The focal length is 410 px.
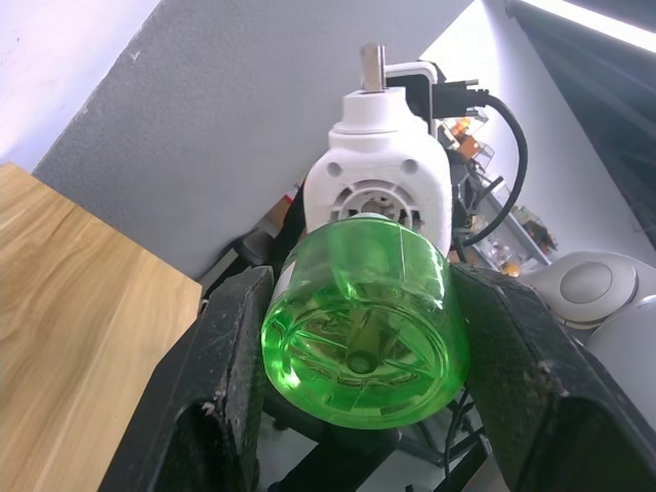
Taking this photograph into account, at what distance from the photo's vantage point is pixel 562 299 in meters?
0.32

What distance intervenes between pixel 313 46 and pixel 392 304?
2.448 feet

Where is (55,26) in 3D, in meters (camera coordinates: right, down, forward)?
(-0.265, -0.214, 0.395)

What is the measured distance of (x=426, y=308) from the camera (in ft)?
0.26

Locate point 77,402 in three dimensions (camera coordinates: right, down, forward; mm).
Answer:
(-208, 131, 336)

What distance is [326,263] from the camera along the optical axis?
0.292 feet

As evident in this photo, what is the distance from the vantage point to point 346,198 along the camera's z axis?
14.1 cm

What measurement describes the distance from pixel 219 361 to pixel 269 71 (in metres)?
0.75

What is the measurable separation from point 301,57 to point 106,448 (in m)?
0.66

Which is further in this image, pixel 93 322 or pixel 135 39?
pixel 135 39

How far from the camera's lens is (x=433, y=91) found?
0.715 feet

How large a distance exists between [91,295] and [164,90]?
16.51 inches

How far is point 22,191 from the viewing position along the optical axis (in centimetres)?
47.8

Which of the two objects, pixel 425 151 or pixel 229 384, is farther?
pixel 425 151

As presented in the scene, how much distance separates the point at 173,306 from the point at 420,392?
1.621 feet

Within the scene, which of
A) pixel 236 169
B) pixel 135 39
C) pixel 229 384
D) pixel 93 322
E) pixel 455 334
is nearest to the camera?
pixel 229 384

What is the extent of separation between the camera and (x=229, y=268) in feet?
3.58

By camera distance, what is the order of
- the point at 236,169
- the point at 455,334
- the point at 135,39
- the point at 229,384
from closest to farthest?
the point at 229,384, the point at 455,334, the point at 135,39, the point at 236,169

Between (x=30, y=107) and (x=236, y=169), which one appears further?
(x=236, y=169)

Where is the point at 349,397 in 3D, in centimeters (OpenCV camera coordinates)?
(0.5, 3.5, 9.2)

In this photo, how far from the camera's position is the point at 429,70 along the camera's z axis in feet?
0.69

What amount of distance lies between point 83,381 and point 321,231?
350mm

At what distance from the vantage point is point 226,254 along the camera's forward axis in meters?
1.06
